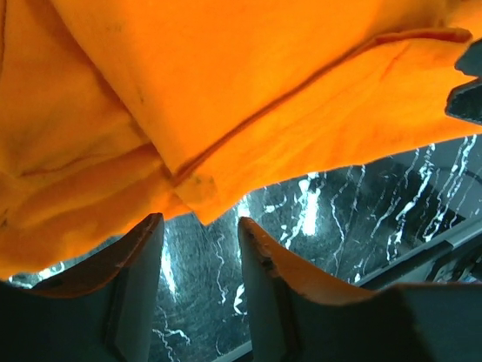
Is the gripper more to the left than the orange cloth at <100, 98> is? no
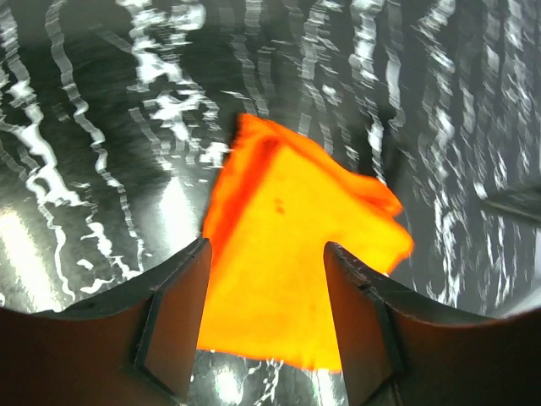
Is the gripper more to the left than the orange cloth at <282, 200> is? yes
